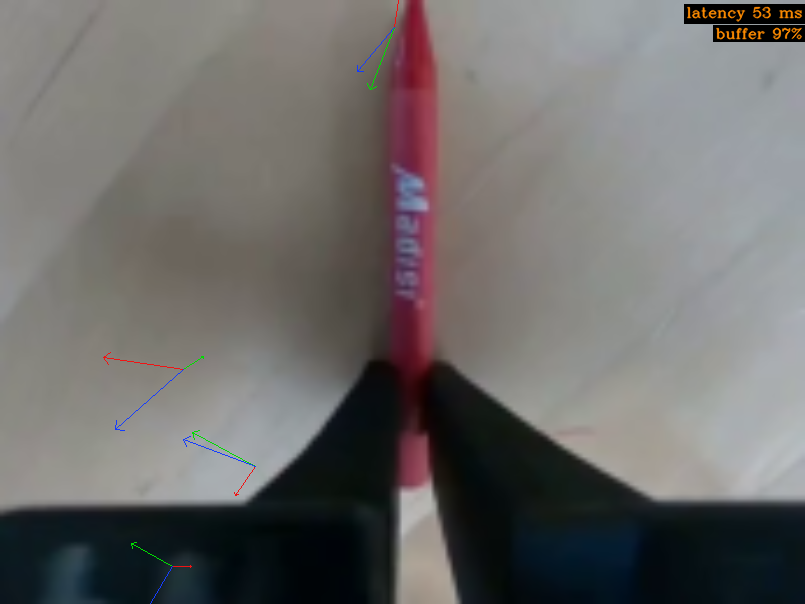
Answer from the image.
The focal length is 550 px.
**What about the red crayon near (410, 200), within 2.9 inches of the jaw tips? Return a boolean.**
true

